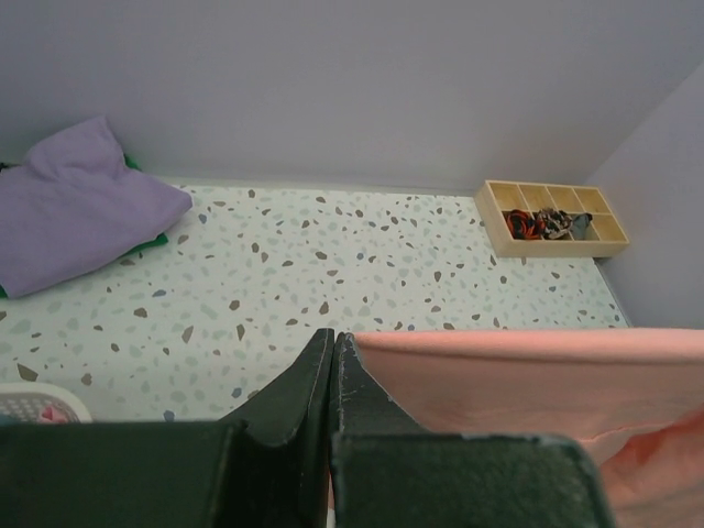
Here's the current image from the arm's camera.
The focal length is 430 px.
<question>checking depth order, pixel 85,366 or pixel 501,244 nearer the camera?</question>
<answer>pixel 85,366</answer>
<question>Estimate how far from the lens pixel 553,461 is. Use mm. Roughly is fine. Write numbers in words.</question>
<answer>thirty-two millimetres</answer>
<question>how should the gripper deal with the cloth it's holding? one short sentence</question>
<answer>Keep a firm grip on the edge and move slowly so the fabric doesn't slip or snag.</answer>
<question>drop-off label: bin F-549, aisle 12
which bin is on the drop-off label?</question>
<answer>bin F-549</answer>
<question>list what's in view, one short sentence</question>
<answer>There's a salmon cloth at the gripper, a purple cloth with something green under it, a divided wooden box with small items in it, and part of a white basket on a speckled surface.</answer>
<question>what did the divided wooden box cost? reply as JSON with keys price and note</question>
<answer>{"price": null, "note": "can't tell the price from a photo"}</answer>
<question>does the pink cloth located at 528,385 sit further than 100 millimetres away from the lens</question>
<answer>yes</answer>
